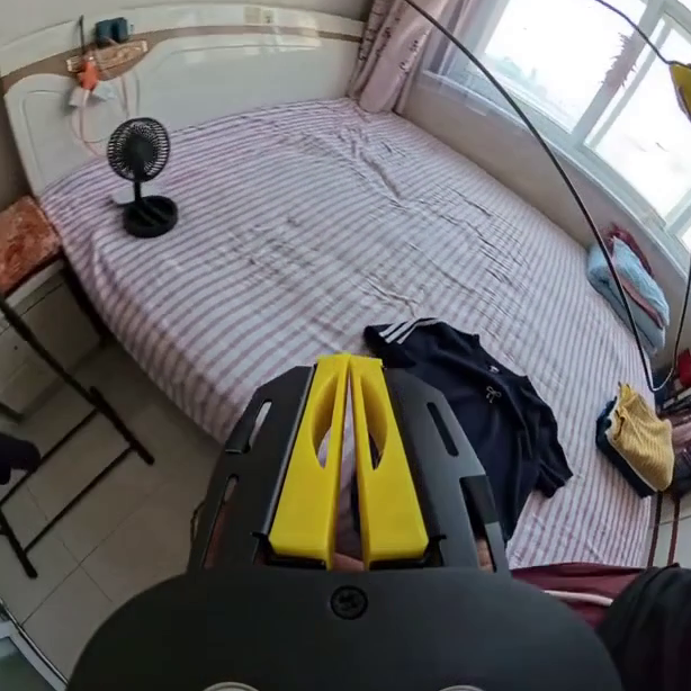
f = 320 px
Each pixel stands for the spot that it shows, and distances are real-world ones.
Q: How far are point [343, 77] and point [125, 365] from each other? Tell me briefly.
A: 176.6 cm
Q: What margin of depth does point [584, 319] have over point [380, 283]? Tell me briefly.
A: Looks like 24.1 cm.
Q: Which is the more distant of point [195, 347] and point [584, 344]? Answer in a sentence.
A: Point [584, 344], it's more distant.
Q: Compute the depth of point [343, 77] in camera coordinates. Tell me briefly.
A: 137.1 cm or so.
Q: Estimate how far from the lens point [213, 189] is. Answer in a sentence.
A: It's roughly 83.7 cm from the lens.
Q: Would you say point [125, 365] sits under 180 cm away from the camera? Return a boolean.
A: true
